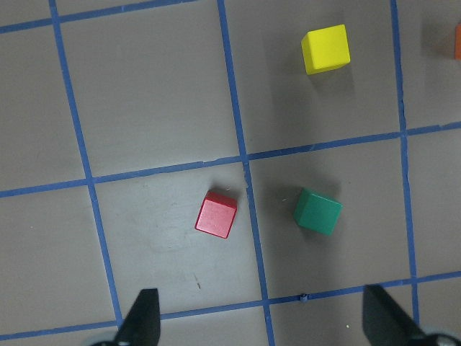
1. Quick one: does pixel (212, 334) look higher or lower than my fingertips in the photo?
Lower.
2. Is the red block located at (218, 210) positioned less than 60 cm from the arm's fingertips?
Yes.
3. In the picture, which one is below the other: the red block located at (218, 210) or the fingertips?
The fingertips.
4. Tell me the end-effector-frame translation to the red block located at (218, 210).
Left by 3.4 cm; down by 2.9 cm; forward by 30.8 cm.
